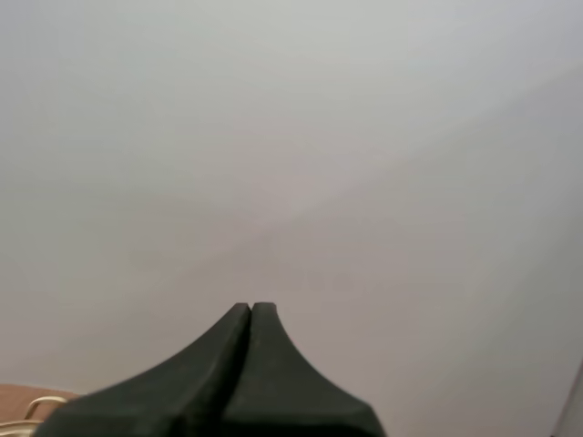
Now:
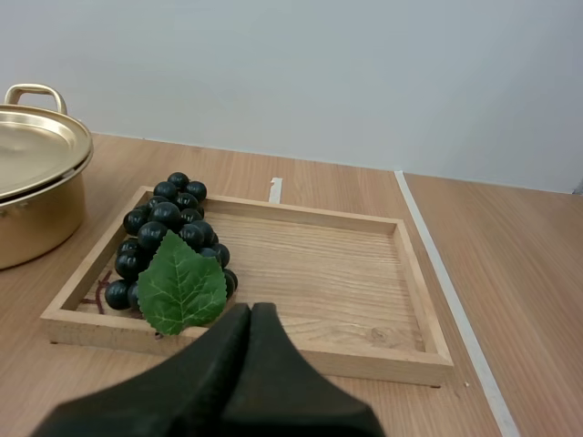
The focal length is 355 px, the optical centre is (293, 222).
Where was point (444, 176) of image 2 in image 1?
out of view
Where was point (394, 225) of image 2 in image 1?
out of view
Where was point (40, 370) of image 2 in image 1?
out of view
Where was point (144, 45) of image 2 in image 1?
[158, 333]
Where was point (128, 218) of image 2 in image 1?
out of view
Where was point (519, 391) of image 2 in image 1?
out of view
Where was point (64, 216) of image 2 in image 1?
out of view
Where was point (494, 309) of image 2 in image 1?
out of view
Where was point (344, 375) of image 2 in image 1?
out of view
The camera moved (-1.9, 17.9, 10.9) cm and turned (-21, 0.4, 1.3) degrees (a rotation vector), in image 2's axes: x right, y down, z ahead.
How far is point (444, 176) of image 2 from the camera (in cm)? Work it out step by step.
Match in image 1: out of view, so can't triangulate
Estimated depth ≈ 49.0 cm
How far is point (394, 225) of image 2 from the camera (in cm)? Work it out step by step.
Match in image 1: out of view, so can't triangulate
Estimated depth ≈ 34.5 cm
